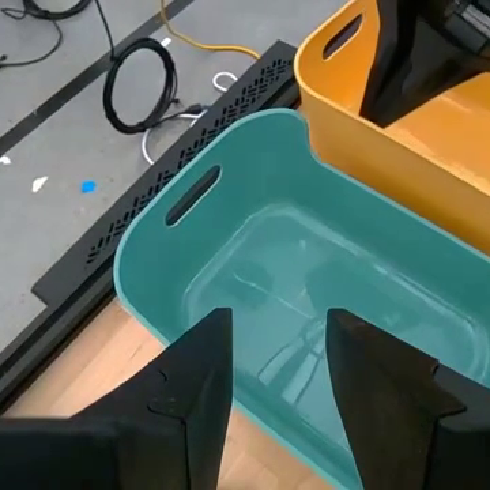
The teal bin at <217, 162> lies to the gripper's left.
The approach depth from the fingertips to the teal bin at <217, 162> is about 6 inches.
